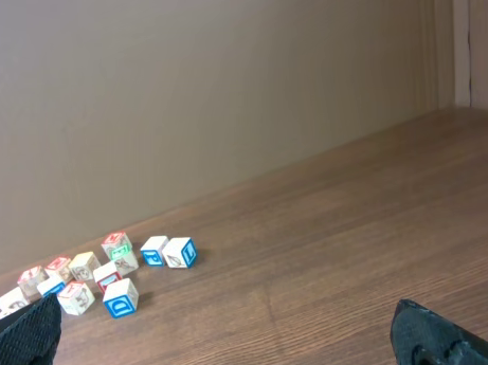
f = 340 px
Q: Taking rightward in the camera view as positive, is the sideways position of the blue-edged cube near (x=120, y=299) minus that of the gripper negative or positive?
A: Negative
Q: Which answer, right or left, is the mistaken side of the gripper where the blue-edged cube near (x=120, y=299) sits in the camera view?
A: Right
